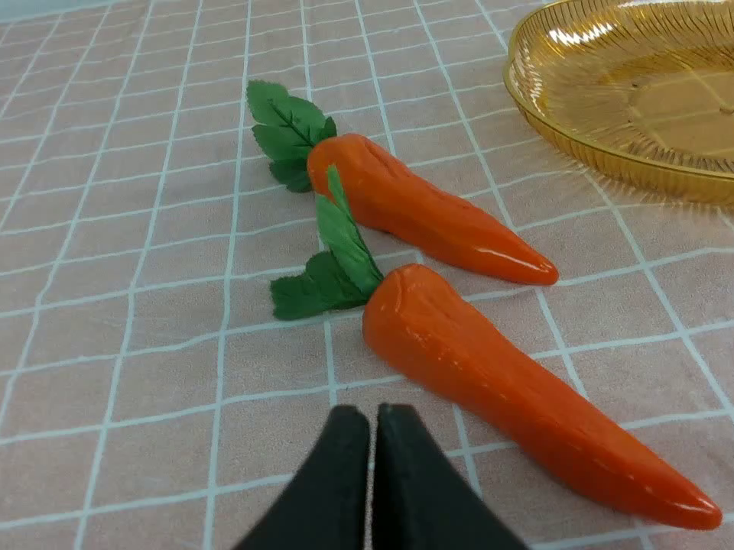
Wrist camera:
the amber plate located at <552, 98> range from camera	43 centimetres
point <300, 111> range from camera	36 centimetres
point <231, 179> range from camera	41 centimetres
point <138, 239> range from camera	38 centimetres
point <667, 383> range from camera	27 centimetres
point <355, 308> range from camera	32 centimetres
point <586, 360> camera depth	28 centimetres
